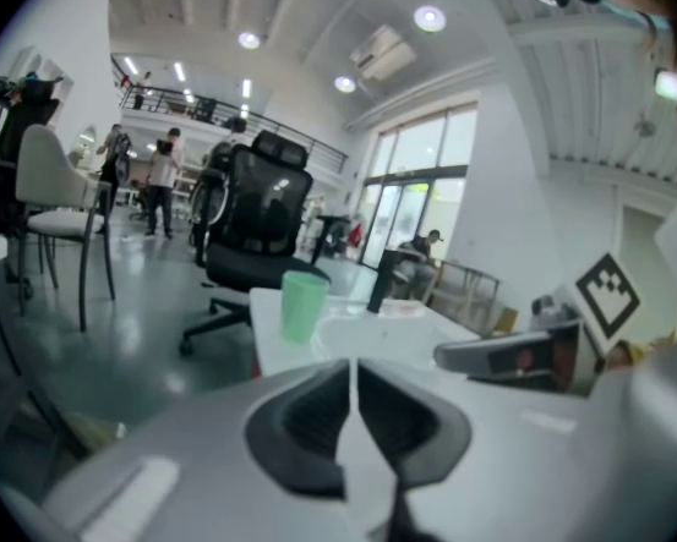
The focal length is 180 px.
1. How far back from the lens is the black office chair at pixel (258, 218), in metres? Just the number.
0.952
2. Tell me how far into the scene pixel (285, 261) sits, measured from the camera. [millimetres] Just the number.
923
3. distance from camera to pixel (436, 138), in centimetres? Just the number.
335.9
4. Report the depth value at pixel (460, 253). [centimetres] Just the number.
256.4
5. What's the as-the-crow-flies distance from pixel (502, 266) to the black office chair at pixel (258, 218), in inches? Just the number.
114.4
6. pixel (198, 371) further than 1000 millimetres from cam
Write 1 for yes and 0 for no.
0
